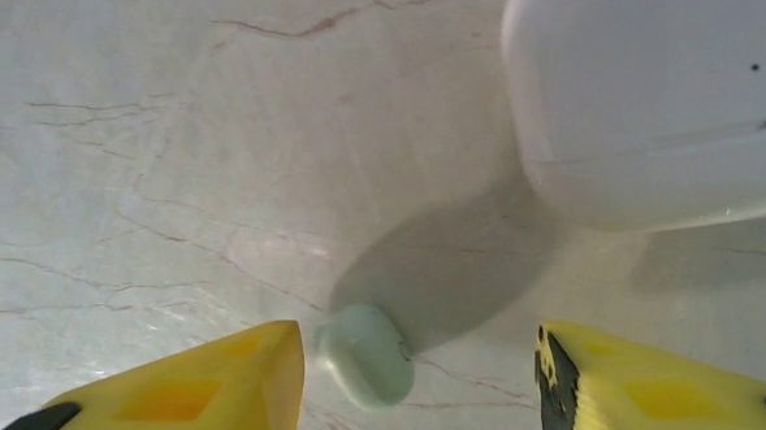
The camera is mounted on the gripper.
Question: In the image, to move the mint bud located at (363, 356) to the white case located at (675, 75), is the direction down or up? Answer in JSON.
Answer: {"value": "up"}

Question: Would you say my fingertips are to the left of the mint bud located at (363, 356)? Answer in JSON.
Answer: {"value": false}

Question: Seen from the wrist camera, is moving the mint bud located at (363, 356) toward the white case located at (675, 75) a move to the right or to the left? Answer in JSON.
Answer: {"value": "right"}

